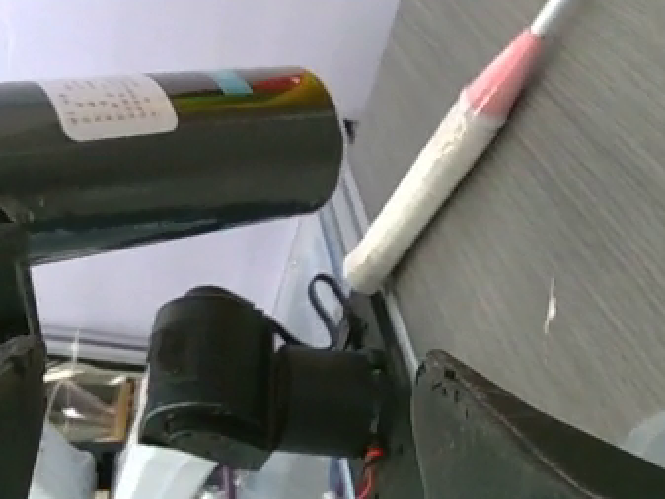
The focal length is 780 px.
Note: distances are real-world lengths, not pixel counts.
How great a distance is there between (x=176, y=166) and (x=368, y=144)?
32.7cm

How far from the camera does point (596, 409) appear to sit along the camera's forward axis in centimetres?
27.7

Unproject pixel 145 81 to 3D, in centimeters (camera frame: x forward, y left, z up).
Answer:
(28.2, 7.0, 6.2)

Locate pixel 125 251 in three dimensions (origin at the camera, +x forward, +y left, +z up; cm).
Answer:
(74.4, 20.4, -0.2)

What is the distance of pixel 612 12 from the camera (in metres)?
0.305

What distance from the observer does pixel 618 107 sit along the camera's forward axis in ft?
0.962

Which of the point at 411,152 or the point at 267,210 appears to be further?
the point at 411,152

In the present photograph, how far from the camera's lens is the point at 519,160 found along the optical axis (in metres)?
0.358

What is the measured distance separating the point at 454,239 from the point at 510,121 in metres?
0.070

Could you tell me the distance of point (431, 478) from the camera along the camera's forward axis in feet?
0.455

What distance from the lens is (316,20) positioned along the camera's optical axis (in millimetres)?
645

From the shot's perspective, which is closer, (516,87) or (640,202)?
(640,202)

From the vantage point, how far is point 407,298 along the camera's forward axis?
46.4 centimetres

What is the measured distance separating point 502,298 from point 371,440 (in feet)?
0.410

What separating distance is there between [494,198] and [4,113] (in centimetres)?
22.8

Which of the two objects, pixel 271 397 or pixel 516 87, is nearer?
pixel 516 87

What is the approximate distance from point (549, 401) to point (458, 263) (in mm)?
112

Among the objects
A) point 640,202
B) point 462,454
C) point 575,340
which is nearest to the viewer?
point 462,454

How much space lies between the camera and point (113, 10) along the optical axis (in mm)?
614

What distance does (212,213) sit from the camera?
290 millimetres

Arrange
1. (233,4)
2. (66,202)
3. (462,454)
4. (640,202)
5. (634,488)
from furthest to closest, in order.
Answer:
1. (233,4)
2. (640,202)
3. (66,202)
4. (462,454)
5. (634,488)

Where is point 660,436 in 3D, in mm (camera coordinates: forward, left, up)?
(246, -99, -57)

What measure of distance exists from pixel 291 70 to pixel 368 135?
0.856ft
